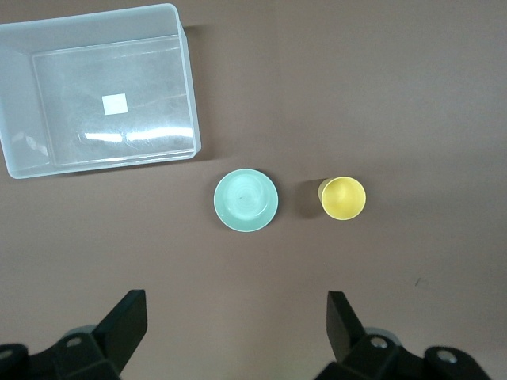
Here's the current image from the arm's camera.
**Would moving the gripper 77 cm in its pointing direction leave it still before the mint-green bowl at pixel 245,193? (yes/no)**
no

